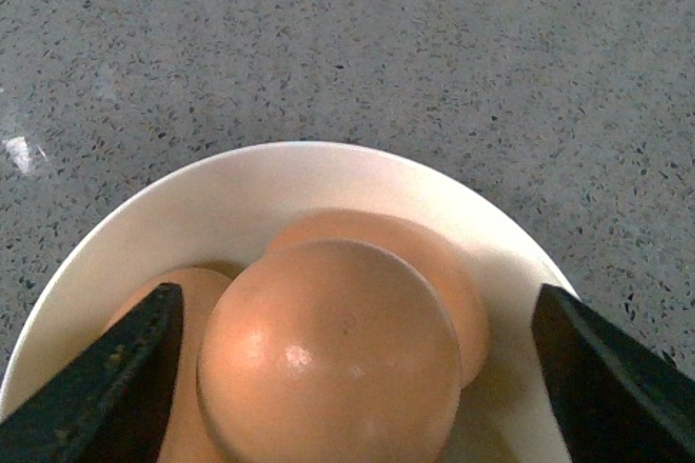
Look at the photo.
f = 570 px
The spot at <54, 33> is 0cm above the counter.
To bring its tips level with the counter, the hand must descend 6cm.
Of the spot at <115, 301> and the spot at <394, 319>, the spot at <394, 319> is higher.
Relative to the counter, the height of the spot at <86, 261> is 5cm.
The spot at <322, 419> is 8cm above the counter.
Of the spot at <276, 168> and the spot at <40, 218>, the spot at <276, 168> is higher.
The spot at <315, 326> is 8cm above the counter.
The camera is 16cm above the counter.
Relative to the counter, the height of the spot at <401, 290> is 8cm.
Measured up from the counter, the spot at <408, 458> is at 7cm.
